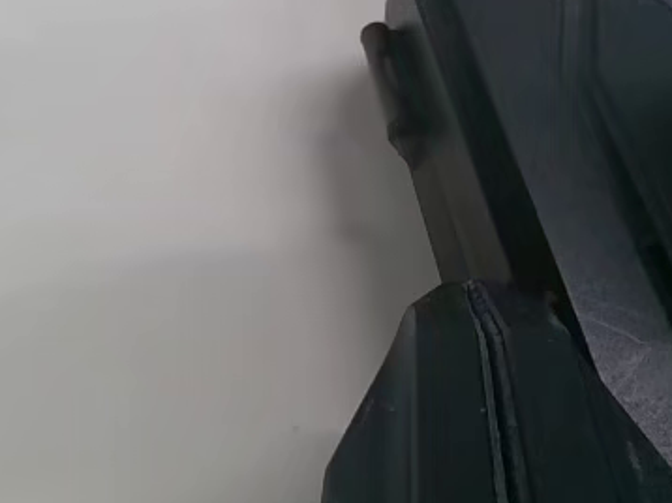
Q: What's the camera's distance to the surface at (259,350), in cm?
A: 11.7
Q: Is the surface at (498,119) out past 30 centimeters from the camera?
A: No.
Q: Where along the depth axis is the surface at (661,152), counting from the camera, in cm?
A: 11.2
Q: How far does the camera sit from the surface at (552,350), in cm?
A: 7.3
